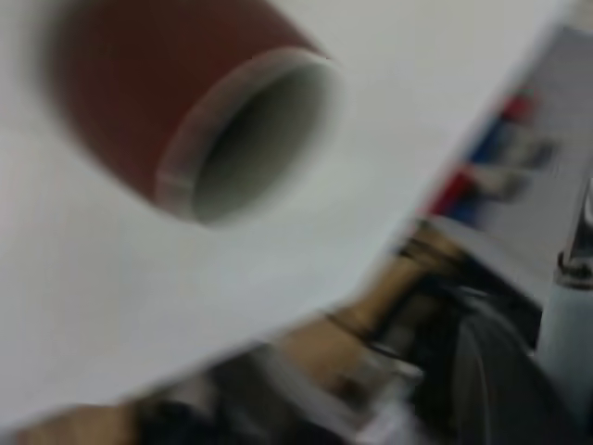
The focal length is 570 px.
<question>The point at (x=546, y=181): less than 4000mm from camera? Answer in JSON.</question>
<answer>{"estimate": true}</answer>
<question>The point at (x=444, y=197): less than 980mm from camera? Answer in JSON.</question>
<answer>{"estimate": false}</answer>
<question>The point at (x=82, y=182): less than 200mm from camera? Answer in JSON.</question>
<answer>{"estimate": false}</answer>
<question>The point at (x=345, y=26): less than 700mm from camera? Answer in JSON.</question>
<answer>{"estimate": true}</answer>
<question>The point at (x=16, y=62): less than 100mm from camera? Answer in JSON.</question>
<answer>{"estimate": false}</answer>
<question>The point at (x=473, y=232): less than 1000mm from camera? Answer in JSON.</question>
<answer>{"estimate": false}</answer>
